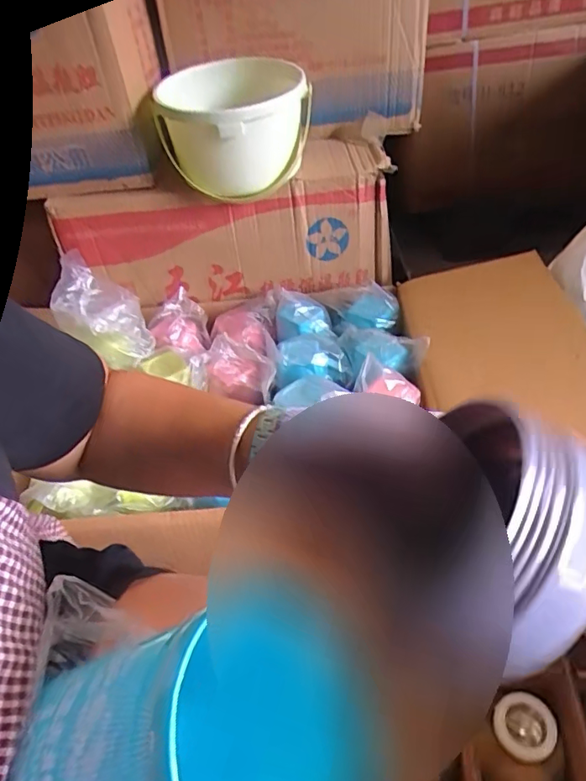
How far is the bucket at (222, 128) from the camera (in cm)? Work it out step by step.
Opposite edges: (153, 118), (310, 118)
Real size ≈ 24.8 cm
Size in the image = 310 - 153 = 157 px
Focal length ≈ 530 px
Depth = focal length * real size / size in the image = 530 * 24.8 / 157 = 83.7 cm
